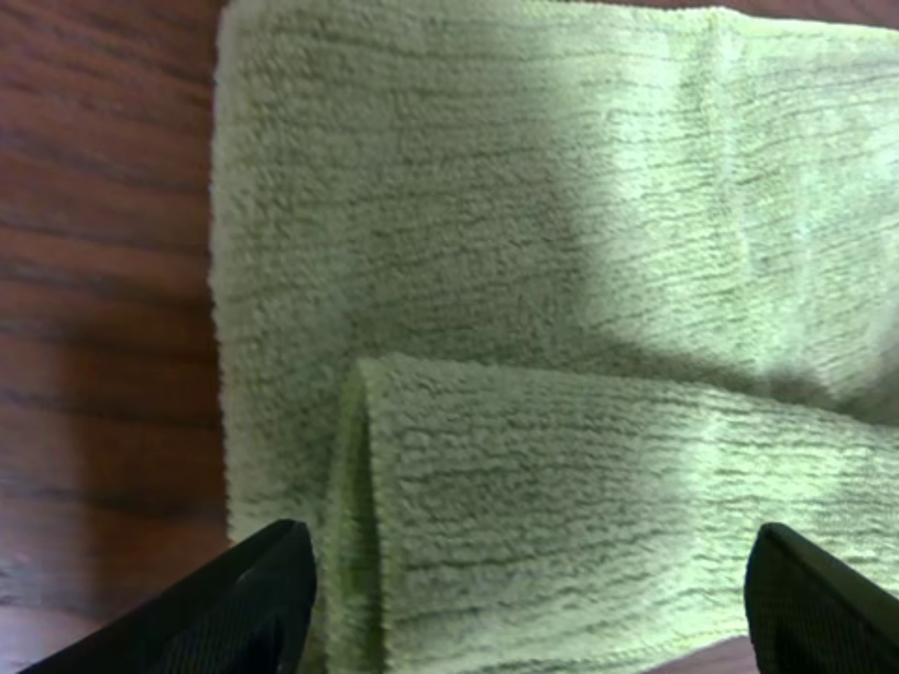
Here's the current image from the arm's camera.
1. does the gripper's pointing line pass within 2 cm of the green cloth at (577, 195)
A) No B) Yes
A
